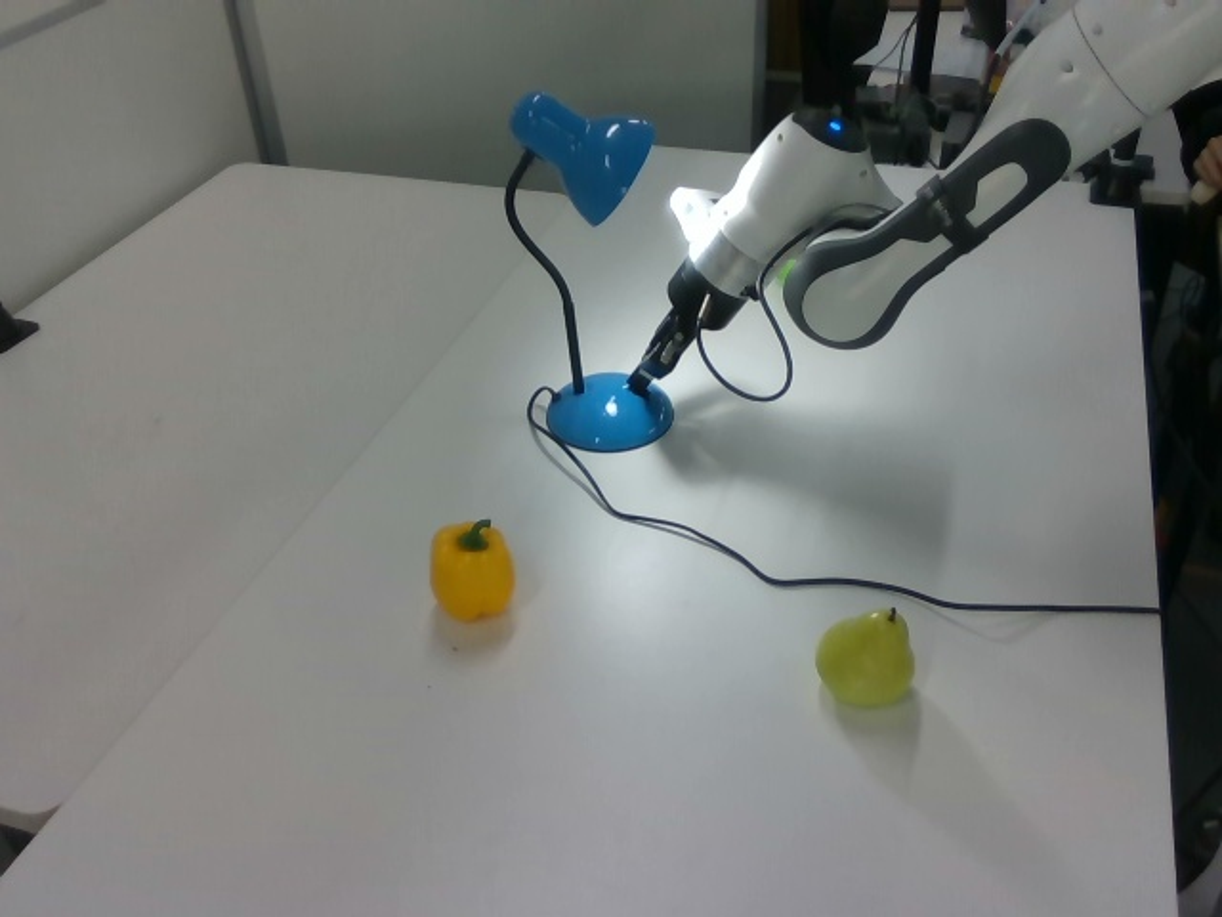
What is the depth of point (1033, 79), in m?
0.903
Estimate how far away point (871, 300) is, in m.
0.975
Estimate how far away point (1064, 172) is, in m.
0.916
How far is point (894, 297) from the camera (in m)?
0.975
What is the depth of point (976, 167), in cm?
91.2
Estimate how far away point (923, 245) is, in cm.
94.7
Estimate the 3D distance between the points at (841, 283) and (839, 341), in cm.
5.5
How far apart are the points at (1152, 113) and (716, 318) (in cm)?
41.6
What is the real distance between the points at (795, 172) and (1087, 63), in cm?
24.6
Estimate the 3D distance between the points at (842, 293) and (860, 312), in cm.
2.2
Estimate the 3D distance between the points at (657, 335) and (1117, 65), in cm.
48.9
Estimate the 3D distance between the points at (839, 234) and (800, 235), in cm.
6.7
